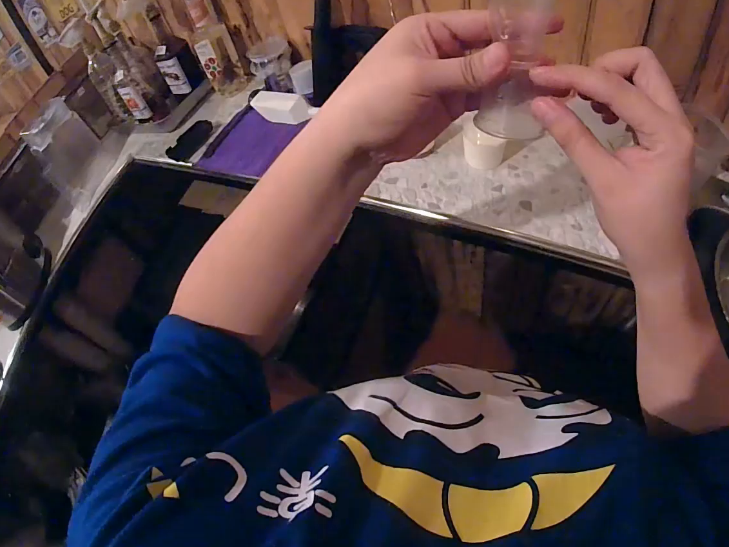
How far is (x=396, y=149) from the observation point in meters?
0.22

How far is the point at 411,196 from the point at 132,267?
33.51 inches

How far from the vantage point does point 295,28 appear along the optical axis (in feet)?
2.18

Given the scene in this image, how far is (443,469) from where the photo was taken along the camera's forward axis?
0.20 metres

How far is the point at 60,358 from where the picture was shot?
90.0cm

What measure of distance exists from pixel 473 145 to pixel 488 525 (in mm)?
508

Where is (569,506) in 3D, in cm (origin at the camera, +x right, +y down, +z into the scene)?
(11.2, 13.1, 17.3)

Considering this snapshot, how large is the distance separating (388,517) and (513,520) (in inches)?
2.67

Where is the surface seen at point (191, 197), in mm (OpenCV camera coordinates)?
(-485, -211, 1018)

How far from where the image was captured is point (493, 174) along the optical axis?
559 millimetres

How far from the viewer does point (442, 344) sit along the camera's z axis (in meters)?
1.69

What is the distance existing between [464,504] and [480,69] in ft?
0.76

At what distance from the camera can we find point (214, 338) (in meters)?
0.28

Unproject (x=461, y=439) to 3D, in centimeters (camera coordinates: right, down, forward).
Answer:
(6.0, 10.5, 23.0)

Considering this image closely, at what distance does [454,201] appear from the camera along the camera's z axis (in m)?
0.55

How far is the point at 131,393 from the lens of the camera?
8.38 inches

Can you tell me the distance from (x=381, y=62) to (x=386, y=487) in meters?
0.22

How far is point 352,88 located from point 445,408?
0.670 ft
